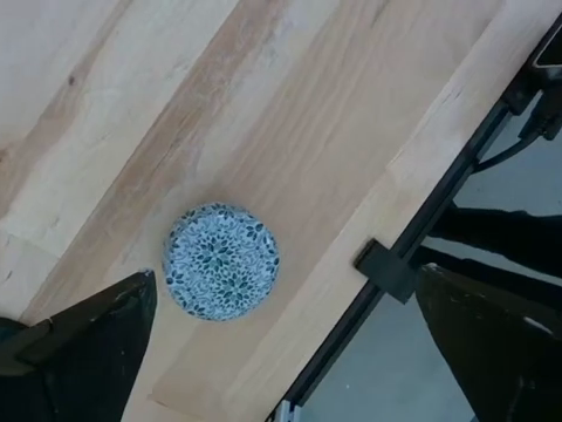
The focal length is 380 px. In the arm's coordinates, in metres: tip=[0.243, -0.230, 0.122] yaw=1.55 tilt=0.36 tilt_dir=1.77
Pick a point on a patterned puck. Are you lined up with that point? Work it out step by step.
Patterned puck: at (220, 260)
Where the gripper would land: (205, 204)
Offset right in the image ≈ 0.005 m
Offset up in the image ≈ -0.029 m
Image right, in the arm's axes = (cos(yaw), sin(yaw)) = (cos(1.55), sin(1.55)) = (0.021, 1.000)
Image up, in the arm's axes = (-sin(yaw), cos(yaw)) = (-1.000, 0.021)
Move = offset right * image right + offset up * image up = 0.005 * (0.021, 1.000) + (-0.029) * (-1.000, 0.021) = (0.029, 0.004) m
New position = tip + move = (0.243, -0.230) + (0.029, 0.004) = (0.272, -0.226) m
Distance to move = sqrt(0.029^2 + 0.004^2) = 0.029 m
Lined up (within 0.02 m)? 0.029 >= 0.02, so no
